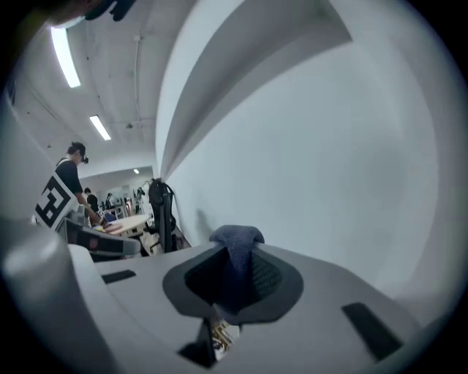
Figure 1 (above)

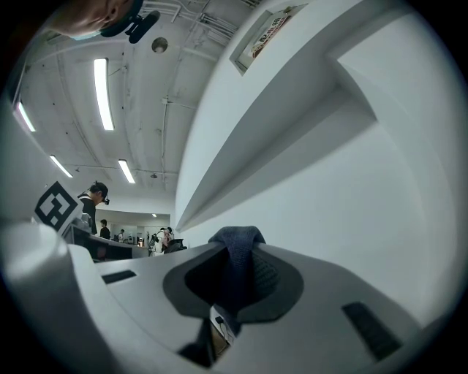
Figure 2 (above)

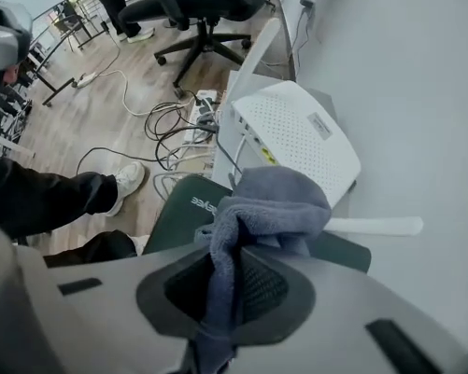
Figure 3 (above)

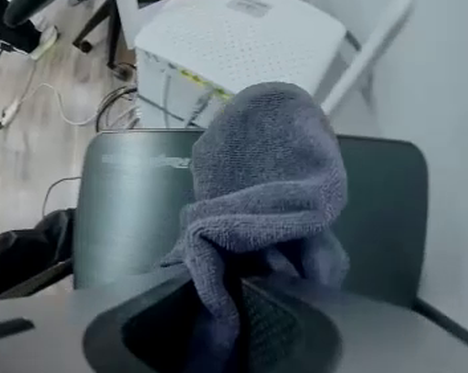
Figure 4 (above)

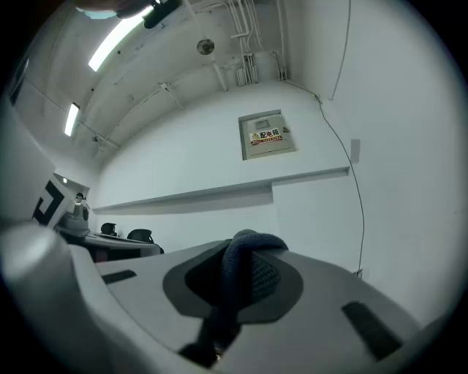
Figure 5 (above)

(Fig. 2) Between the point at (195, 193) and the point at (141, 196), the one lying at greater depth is the point at (141, 196).
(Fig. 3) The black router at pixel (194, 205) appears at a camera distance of 124 mm.
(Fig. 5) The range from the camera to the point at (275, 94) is 1020 mm.
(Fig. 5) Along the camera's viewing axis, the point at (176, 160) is 1067 mm out.
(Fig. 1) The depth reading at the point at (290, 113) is 247 mm.
